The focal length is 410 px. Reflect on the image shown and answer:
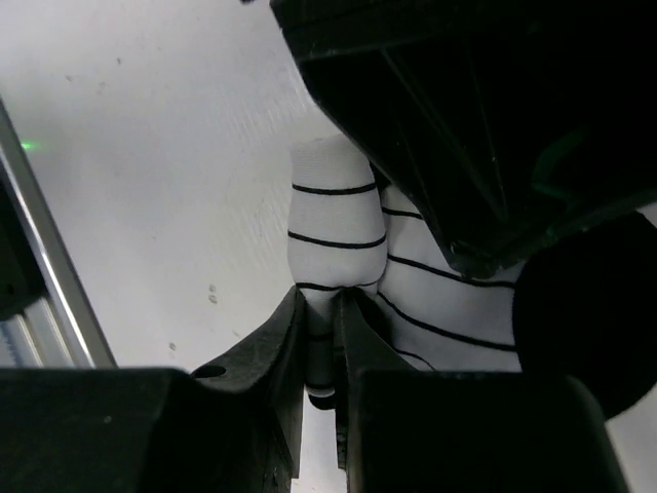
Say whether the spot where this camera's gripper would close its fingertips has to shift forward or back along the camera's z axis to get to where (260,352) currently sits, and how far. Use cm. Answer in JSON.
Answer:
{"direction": "back", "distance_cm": 6.5}

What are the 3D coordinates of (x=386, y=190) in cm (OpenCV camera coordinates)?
(1.8, -1.9, 14.3)

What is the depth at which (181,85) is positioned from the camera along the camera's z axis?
0.578 feet

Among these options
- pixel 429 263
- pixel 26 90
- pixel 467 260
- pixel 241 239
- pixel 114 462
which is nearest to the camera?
pixel 114 462

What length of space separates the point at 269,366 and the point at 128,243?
0.520 feet

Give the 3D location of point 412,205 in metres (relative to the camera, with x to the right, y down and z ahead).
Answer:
(0.026, -0.014, 0.141)

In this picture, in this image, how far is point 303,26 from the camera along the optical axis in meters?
0.06

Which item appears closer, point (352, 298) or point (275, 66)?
point (352, 298)

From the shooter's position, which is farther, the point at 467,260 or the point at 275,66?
the point at 275,66

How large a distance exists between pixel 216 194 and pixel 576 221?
14.5cm

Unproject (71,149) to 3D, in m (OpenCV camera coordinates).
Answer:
(-0.139, -0.050, 0.209)

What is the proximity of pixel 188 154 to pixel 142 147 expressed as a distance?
2.8 cm

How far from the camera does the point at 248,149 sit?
0.17 meters

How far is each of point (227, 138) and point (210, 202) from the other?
29mm

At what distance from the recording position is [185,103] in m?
0.18

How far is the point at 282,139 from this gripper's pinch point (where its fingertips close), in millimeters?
63

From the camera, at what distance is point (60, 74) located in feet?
0.67

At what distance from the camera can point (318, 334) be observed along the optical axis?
133 millimetres

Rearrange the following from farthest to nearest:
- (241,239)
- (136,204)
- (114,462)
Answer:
1. (136,204)
2. (241,239)
3. (114,462)

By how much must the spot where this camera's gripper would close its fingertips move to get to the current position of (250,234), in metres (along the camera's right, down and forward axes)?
(-0.031, -0.023, 0.024)

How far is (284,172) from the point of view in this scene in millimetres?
162

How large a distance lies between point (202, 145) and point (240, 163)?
0.070 feet

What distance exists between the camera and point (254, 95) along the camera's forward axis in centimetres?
16.3

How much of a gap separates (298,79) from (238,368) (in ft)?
0.39

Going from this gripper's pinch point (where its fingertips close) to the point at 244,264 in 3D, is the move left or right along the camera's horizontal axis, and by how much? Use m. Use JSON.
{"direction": "left", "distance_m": 0.035}

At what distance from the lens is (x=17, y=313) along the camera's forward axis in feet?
0.80

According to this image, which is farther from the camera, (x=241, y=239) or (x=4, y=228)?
(x=4, y=228)
